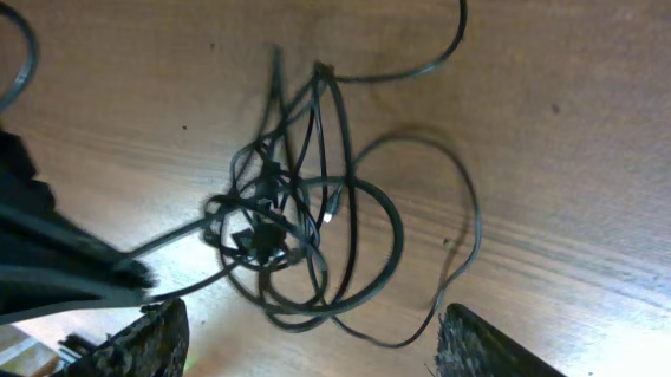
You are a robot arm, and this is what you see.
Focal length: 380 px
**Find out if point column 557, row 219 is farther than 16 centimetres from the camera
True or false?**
True.

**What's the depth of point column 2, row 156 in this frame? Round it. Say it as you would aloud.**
Sixteen centimetres.

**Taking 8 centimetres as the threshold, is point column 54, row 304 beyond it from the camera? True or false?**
True.

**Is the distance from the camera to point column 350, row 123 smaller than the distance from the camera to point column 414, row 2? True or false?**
False.

